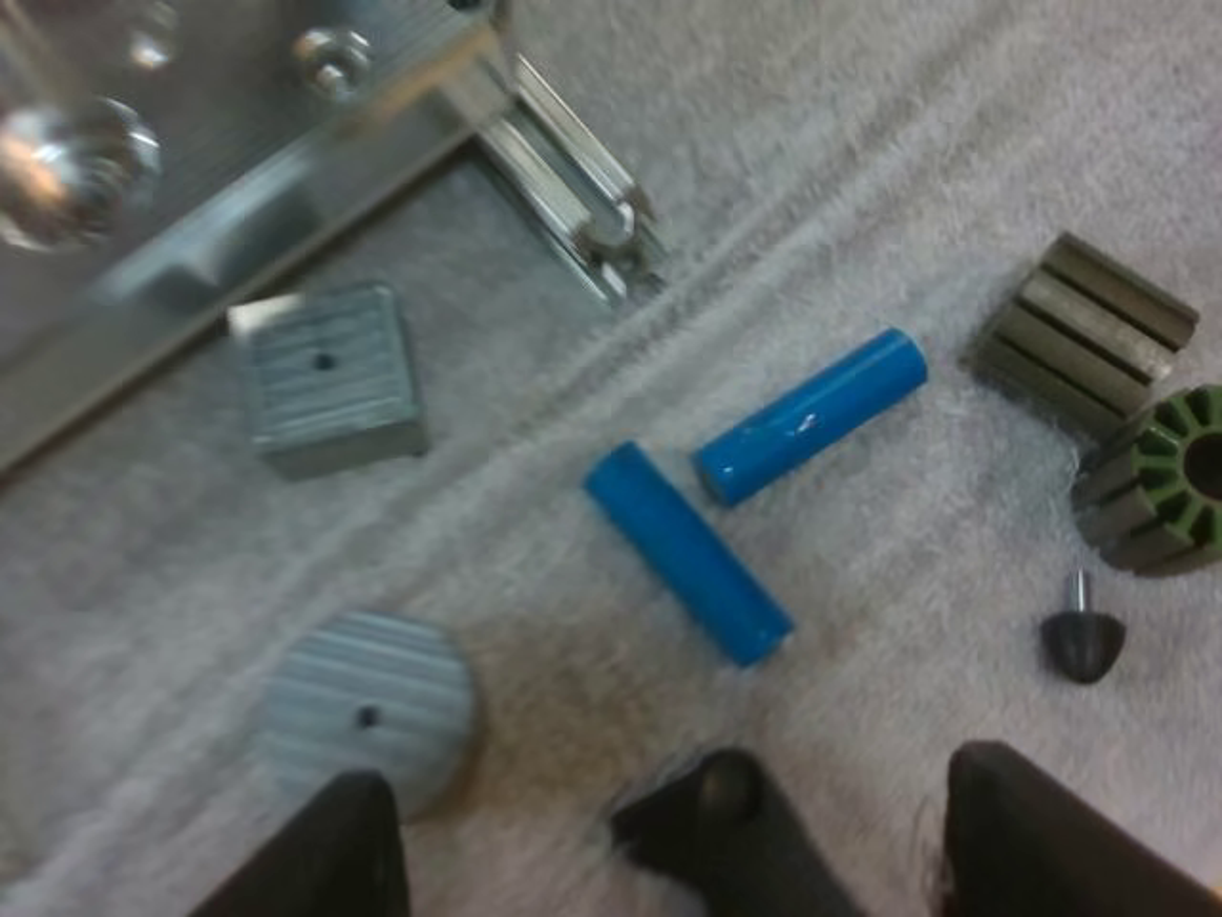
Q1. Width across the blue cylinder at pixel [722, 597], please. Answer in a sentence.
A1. The physical width of the blue cylinder at pixel [722, 597] comes out to 18 millimetres.

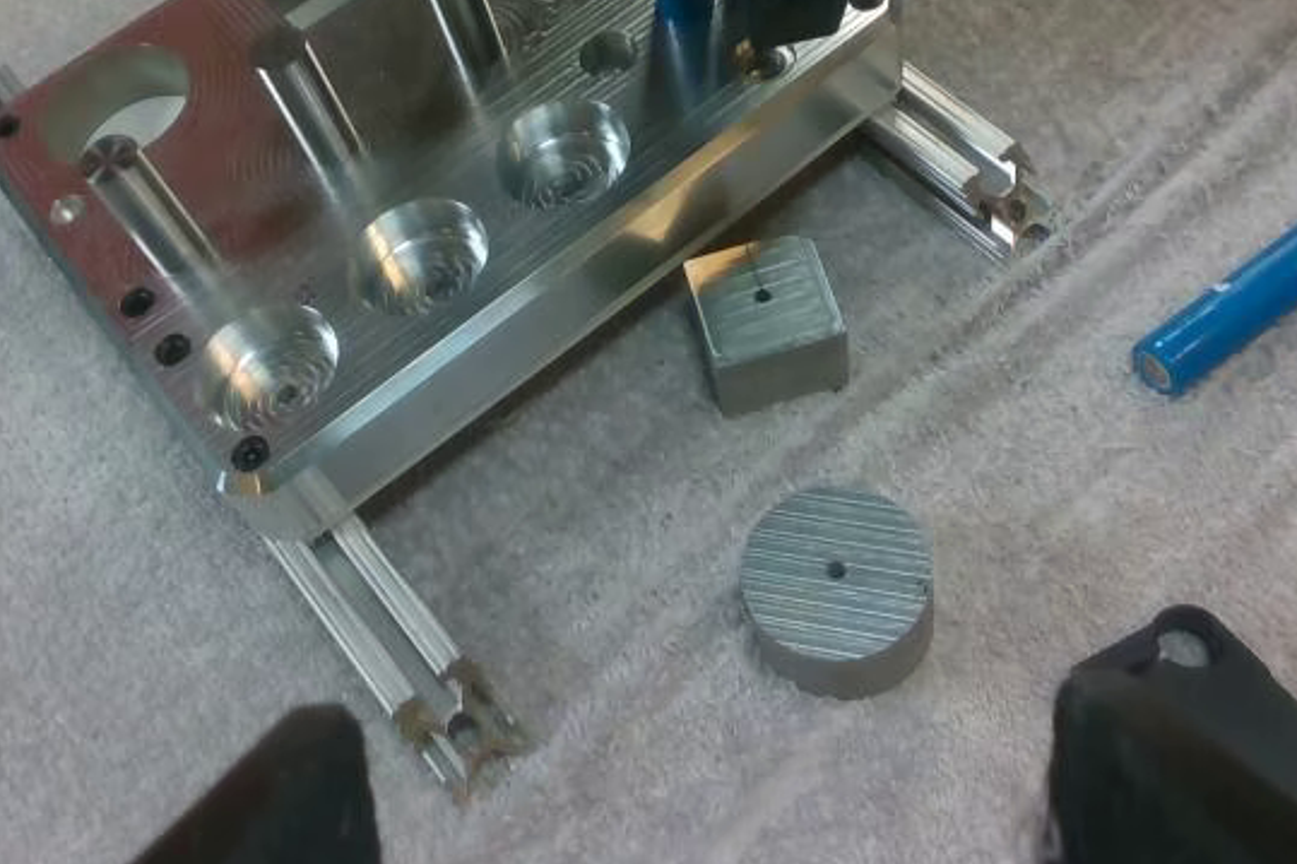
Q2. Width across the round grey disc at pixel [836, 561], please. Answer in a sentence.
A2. The physical width of the round grey disc at pixel [836, 561] comes out to 48 millimetres.

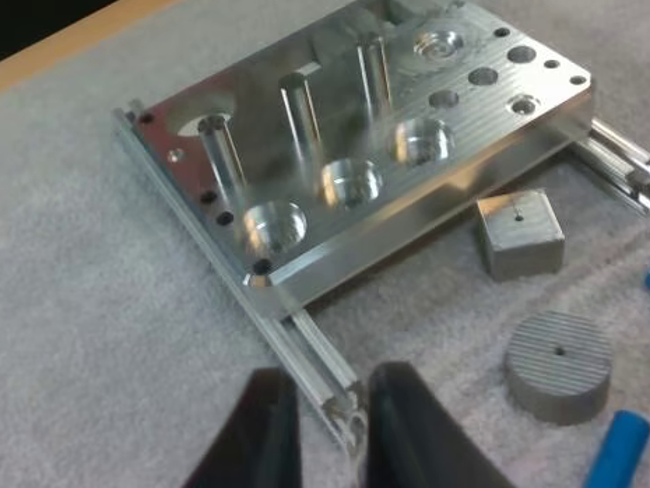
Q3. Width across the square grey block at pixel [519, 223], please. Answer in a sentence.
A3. The physical width of the square grey block at pixel [519, 223] comes out to 42 millimetres.

